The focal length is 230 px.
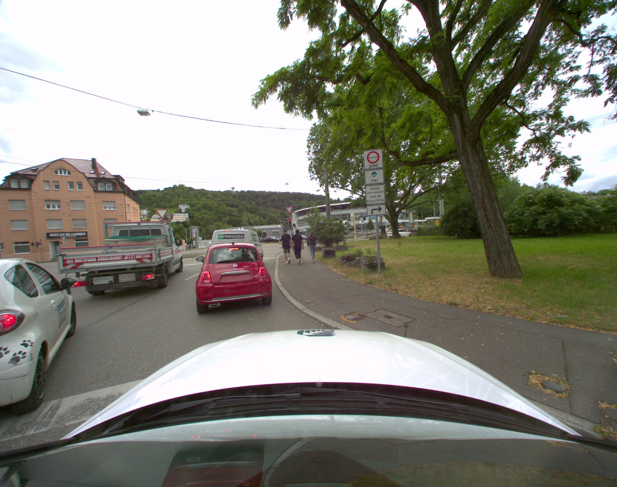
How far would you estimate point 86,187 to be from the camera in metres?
40.2

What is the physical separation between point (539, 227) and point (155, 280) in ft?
79.8

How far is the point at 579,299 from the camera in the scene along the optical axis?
3929mm

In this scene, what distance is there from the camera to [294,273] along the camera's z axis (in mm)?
9236

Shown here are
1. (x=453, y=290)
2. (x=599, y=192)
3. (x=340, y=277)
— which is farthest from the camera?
(x=599, y=192)

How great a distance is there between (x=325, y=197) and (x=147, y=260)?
56.7 feet

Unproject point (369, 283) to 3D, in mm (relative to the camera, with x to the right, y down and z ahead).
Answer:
(1677, 1222, 6897)

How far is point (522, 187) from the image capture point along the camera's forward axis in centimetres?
4734

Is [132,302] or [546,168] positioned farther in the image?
[546,168]

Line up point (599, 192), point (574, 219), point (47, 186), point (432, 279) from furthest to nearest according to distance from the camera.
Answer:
point (47, 186) > point (574, 219) > point (599, 192) > point (432, 279)

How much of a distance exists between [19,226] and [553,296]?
60930 mm

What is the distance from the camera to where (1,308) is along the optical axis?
2.02 m

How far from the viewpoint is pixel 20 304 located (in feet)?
6.95

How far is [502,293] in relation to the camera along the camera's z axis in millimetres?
4681

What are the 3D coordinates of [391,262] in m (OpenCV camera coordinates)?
(3.31, 0.85, 9.67)

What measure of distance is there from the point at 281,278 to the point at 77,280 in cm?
545

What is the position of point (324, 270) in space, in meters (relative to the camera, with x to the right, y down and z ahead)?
(0.49, 1.15, 9.47)

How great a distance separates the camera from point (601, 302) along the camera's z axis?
3.76 m

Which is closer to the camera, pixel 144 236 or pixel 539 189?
pixel 144 236

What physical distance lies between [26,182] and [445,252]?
59720 mm

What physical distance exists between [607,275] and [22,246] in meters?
62.1

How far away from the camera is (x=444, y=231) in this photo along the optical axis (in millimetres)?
25866

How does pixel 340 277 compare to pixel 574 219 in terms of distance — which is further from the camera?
pixel 574 219
